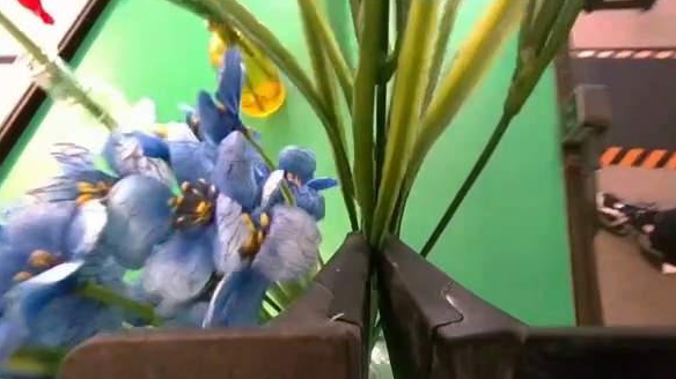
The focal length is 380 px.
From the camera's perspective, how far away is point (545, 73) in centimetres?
43.5

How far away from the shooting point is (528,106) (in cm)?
41.9

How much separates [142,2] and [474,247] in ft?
2.151

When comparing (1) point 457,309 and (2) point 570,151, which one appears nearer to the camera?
(1) point 457,309

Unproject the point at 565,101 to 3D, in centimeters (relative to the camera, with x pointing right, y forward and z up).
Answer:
(25.4, 41.4, 9.9)

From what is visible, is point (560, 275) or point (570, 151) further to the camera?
point (570, 151)

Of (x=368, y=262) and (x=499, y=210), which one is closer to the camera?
(x=368, y=262)

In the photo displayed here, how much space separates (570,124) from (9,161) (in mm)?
708

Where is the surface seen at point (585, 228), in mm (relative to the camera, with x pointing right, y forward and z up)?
(231, 348, -36)

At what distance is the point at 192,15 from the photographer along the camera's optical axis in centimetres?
59.3

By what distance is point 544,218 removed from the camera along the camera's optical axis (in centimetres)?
35.8

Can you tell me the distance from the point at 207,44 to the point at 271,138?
21.4 cm

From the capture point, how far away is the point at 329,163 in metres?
0.429

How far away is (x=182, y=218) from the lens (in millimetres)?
129

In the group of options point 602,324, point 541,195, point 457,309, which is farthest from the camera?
point 541,195

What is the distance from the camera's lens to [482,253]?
0.353 meters

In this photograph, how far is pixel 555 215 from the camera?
358 mm

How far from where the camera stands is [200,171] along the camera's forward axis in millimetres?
128

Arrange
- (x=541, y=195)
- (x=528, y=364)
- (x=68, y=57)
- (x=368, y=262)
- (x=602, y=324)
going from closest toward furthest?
1. (x=528, y=364)
2. (x=368, y=262)
3. (x=602, y=324)
4. (x=541, y=195)
5. (x=68, y=57)

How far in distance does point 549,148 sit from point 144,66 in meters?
0.558

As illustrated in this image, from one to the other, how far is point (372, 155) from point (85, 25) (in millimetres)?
738

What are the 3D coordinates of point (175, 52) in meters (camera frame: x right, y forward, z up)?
(-0.245, 0.560, 0.207)

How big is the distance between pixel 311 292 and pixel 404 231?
0.315 metres
